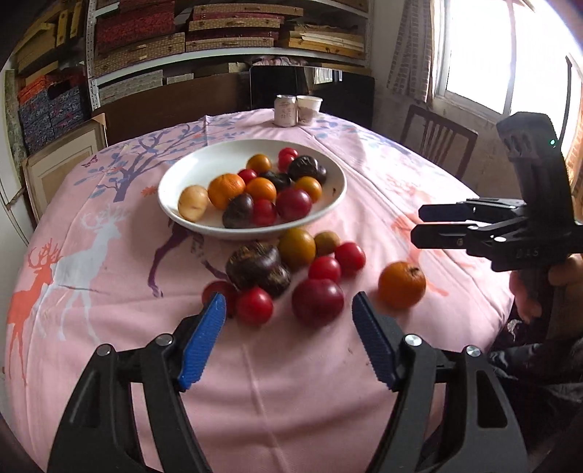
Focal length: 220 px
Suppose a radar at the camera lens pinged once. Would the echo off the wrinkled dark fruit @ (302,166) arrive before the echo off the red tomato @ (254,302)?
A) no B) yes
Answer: A)
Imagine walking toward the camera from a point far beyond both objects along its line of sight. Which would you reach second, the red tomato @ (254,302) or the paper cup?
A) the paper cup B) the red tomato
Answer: B)
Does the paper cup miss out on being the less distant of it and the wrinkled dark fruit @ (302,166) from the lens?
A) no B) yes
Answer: B)
